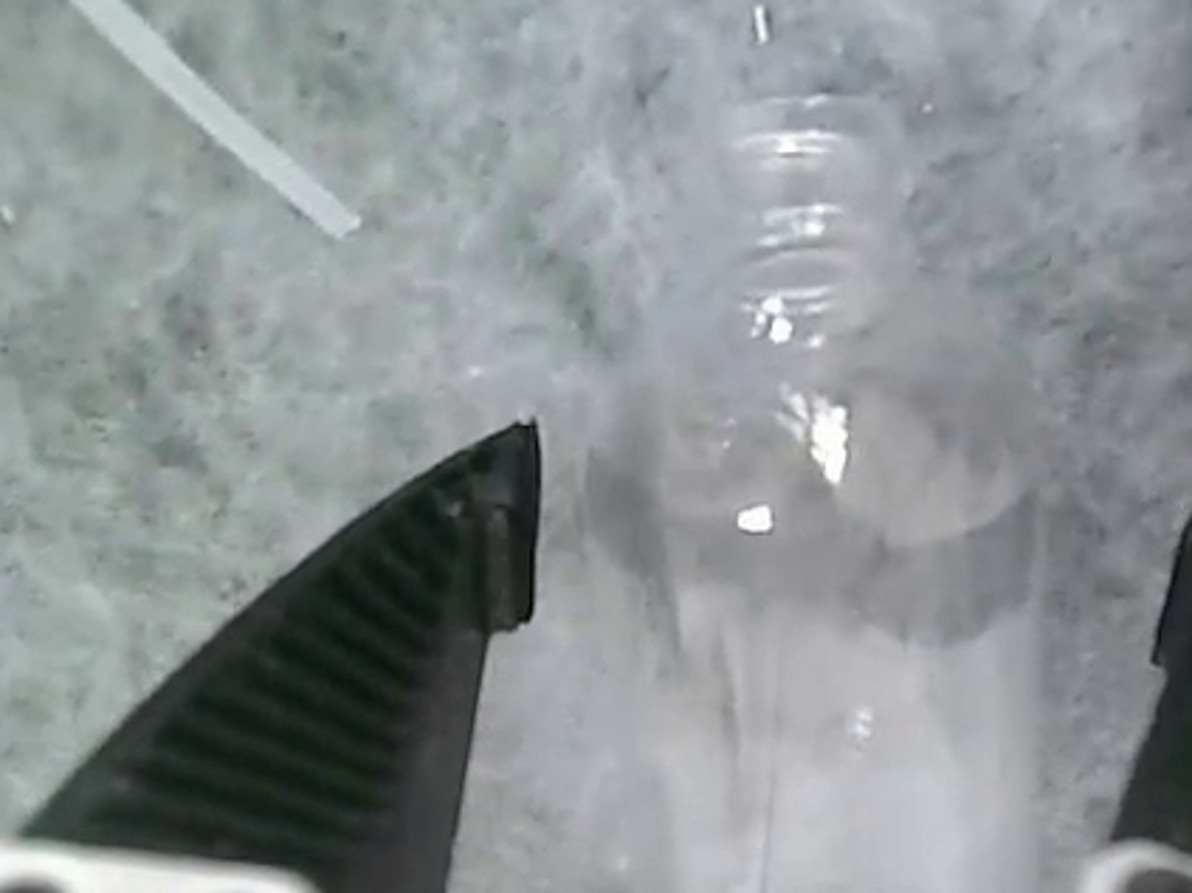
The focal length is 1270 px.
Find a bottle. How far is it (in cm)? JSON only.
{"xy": [815, 505], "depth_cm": 14.7}
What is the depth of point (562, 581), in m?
0.15
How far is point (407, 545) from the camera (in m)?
0.11
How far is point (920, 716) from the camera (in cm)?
16.1
